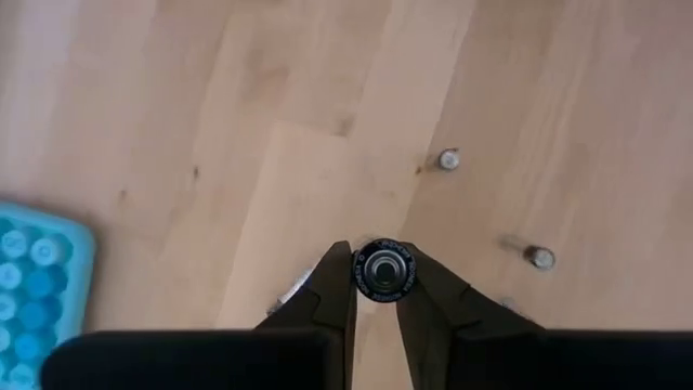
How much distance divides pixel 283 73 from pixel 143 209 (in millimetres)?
122

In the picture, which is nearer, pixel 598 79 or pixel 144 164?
pixel 598 79

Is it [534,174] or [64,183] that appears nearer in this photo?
[534,174]

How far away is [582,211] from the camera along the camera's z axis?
199 millimetres

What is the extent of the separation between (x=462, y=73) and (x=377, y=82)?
0.162ft

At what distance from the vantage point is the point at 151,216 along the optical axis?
8.64 inches

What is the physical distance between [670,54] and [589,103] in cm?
4.9

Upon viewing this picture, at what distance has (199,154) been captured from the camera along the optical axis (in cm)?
21.6

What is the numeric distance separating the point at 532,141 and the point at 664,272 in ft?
0.345

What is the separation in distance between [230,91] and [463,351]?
0.202m

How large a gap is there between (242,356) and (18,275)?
0.799 feet

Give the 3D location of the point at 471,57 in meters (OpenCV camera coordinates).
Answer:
(0.070, -0.081, 0.201)

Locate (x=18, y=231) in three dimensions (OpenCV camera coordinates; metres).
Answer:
(-0.190, 0.019, 0.200)

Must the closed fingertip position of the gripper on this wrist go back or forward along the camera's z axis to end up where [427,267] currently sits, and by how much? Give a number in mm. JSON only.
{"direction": "back", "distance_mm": 23}

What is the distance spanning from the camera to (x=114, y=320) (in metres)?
0.224

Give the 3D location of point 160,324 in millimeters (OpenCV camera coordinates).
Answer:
(-120, 80, 222)

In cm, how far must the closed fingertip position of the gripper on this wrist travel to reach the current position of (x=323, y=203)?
10.6

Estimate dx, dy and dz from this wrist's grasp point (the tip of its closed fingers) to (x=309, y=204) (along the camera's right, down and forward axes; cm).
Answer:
(-3.4, -1.6, 10.2)

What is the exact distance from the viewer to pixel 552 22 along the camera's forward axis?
0.197 m

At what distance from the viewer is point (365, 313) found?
0.212m

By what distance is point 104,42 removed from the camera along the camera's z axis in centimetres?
21.8

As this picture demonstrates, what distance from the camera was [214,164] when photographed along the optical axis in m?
0.215

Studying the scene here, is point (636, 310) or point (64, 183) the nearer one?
point (636, 310)

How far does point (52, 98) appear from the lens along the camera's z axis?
222 mm

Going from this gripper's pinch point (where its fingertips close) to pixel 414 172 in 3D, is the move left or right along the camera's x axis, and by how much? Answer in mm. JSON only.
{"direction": "right", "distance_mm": 28}
